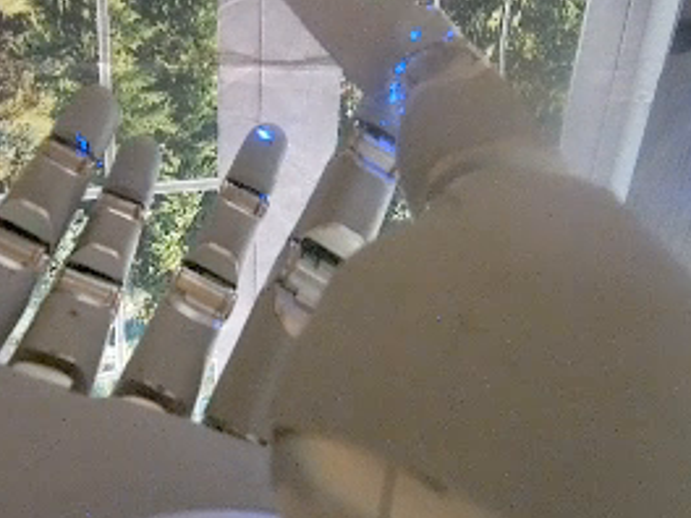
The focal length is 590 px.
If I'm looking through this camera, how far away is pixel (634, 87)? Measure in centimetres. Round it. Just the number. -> 87
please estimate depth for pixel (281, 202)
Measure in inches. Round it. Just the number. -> 26
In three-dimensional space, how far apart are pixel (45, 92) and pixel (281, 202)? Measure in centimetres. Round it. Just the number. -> 27
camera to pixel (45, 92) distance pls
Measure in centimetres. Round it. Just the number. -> 49
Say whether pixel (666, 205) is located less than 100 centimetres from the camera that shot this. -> No
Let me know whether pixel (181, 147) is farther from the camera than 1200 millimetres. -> No
